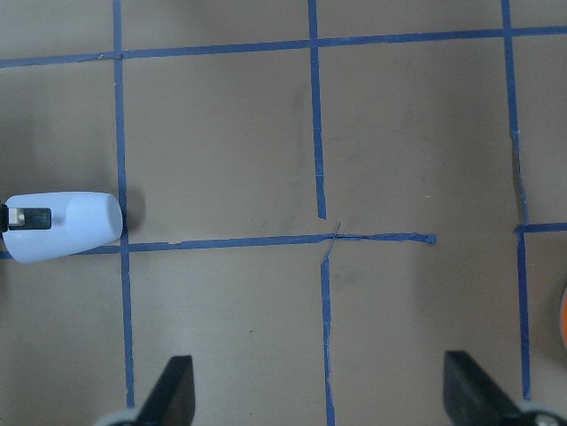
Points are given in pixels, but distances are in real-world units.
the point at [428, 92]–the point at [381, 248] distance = 19.8 cm
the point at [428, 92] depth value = 50.1 cm
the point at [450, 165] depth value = 49.9 cm
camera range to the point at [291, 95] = 50.5 cm
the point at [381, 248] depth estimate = 50.0 cm
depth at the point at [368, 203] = 50.1 cm
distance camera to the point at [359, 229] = 50.1 cm
